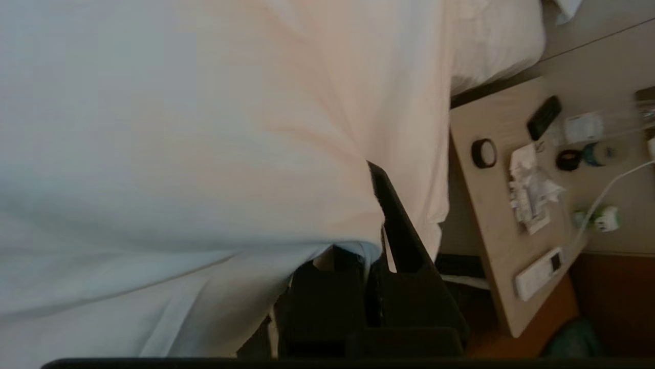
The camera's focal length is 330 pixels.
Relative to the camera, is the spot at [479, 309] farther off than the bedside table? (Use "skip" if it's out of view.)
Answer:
yep
